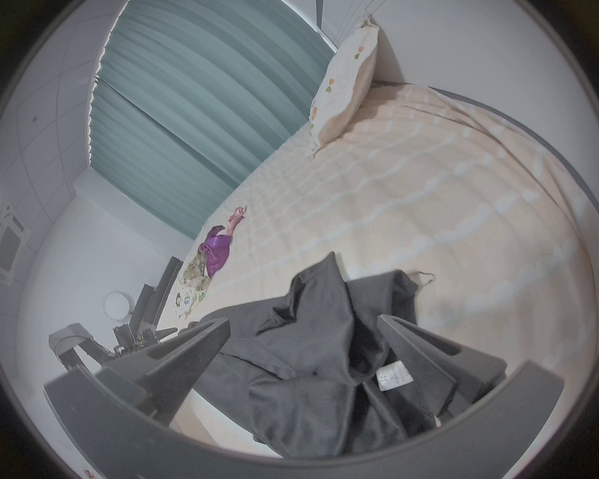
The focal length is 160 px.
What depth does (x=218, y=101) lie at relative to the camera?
1058mm

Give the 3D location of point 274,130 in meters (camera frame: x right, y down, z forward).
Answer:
(-0.221, -0.987, 1.289)

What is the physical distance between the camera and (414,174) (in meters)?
0.20

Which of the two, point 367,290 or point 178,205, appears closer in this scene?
point 367,290

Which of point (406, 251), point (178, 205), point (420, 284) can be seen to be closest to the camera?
point (420, 284)

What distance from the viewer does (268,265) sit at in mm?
337

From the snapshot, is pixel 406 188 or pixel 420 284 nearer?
pixel 420 284

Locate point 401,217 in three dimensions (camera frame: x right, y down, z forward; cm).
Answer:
(13.2, -2.9, 18.5)

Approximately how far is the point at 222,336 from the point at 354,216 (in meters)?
0.23

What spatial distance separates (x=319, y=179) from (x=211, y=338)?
379 mm

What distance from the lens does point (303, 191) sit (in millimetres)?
401

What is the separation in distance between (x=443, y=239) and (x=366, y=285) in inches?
3.84

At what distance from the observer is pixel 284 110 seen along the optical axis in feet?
3.77

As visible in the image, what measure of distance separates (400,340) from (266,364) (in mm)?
208

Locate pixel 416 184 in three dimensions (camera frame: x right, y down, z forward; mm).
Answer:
(166, -78, 192)

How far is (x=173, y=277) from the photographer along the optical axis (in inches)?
84.28

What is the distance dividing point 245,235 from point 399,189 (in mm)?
464

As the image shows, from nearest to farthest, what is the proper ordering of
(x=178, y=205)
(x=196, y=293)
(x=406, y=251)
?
(x=406, y=251), (x=196, y=293), (x=178, y=205)

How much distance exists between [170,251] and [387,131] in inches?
122.94

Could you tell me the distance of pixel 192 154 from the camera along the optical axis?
1.44m

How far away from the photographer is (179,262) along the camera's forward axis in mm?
2315

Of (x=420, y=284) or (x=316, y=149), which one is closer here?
(x=420, y=284)

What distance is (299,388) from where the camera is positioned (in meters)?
0.13
